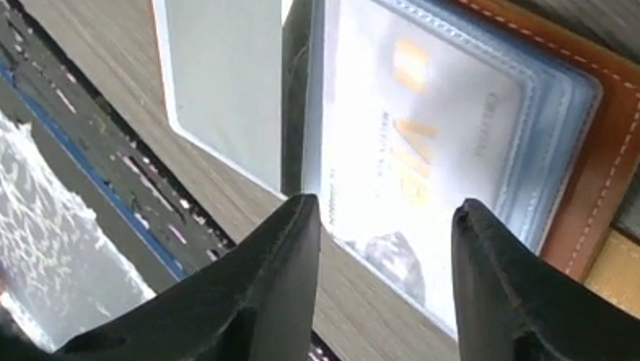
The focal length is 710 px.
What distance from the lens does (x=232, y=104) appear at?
0.698ft

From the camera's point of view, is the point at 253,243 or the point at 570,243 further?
the point at 570,243

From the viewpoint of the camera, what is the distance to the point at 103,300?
19.48 inches

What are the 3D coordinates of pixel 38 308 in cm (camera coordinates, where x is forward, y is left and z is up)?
(67.9, 25.3, -11.4)

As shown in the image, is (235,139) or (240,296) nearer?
(240,296)

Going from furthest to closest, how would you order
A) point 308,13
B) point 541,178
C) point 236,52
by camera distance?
point 236,52
point 308,13
point 541,178

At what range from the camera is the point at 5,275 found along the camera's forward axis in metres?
0.717

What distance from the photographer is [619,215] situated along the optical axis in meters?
0.147

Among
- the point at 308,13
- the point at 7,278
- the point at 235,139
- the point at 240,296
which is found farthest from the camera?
the point at 7,278

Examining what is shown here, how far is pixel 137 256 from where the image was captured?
0.388 m

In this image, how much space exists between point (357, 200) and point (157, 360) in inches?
5.03

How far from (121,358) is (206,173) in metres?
0.218

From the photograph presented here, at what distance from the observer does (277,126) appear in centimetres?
20.3

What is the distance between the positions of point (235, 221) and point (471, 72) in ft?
0.557

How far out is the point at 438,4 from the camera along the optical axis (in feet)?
0.460

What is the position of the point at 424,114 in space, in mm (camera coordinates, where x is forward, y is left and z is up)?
(155, -23, 15)

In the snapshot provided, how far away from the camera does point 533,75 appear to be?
0.419ft

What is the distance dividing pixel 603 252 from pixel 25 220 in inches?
18.44

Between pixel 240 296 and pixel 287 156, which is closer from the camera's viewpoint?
pixel 240 296

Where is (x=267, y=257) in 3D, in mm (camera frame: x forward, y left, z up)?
(108, 7, -11)

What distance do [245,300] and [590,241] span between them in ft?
0.292

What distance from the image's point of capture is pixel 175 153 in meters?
0.298

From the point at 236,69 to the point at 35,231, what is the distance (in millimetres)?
383
